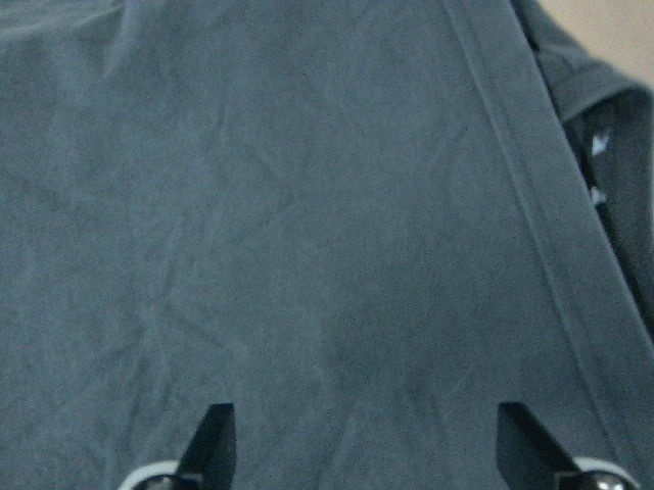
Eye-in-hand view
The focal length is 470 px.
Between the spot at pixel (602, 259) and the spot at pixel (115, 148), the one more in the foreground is the spot at pixel (602, 259).
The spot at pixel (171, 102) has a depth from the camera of 24 cm.
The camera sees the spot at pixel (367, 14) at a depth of 24 cm.
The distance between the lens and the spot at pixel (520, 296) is 19 cm.
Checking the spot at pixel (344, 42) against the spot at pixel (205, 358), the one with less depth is the spot at pixel (205, 358).
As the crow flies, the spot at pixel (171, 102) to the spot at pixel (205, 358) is 13 cm.
